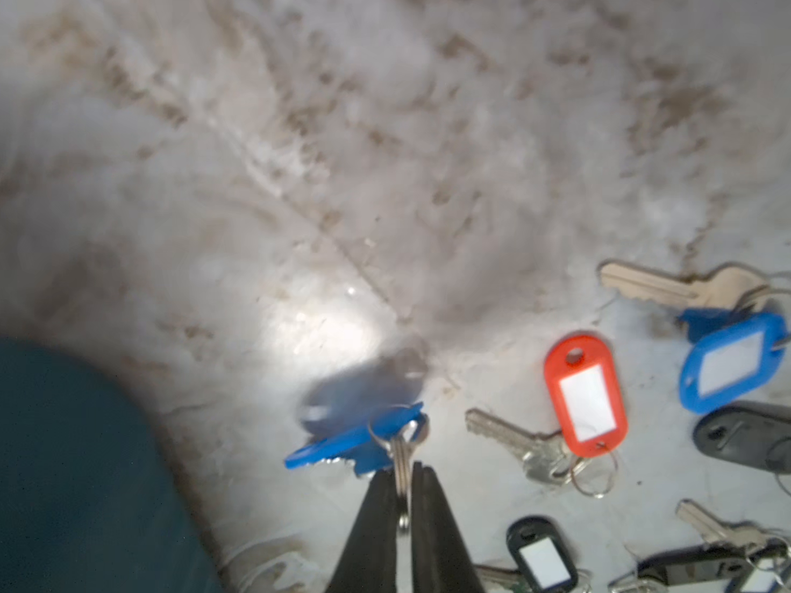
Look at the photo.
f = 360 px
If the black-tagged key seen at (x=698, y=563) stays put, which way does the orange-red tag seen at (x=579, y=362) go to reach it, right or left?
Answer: right
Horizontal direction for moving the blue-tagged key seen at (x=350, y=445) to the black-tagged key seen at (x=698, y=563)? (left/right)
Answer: right
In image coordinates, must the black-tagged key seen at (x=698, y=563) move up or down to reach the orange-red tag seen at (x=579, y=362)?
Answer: up
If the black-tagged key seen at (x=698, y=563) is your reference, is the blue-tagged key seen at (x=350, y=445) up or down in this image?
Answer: up
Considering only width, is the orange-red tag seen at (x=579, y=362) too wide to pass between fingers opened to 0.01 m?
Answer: yes
